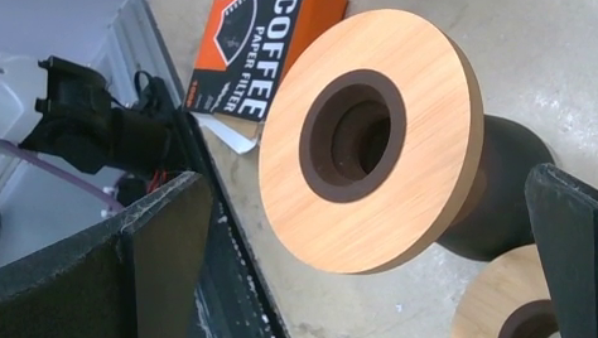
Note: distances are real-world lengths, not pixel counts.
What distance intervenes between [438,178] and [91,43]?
0.740 meters

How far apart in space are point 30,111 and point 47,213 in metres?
0.353

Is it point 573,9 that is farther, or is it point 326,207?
point 573,9

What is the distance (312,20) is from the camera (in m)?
0.446

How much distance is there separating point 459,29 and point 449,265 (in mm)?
169

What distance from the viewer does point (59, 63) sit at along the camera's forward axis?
0.537 metres

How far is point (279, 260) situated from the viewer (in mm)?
469

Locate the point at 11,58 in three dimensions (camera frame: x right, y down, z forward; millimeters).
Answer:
(-250, -98, 506)

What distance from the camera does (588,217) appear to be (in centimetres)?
10.2

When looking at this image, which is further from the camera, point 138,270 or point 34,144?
point 34,144

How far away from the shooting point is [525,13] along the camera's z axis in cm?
35.0

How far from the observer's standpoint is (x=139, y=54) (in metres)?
0.730

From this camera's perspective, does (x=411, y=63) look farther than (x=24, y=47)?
No

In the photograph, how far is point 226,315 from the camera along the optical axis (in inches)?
19.51

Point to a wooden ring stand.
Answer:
(370, 141)

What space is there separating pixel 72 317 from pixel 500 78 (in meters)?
0.325

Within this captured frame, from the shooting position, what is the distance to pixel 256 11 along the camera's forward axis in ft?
1.576

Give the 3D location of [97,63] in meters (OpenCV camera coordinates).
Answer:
(-0.285, -0.152, 0.815)
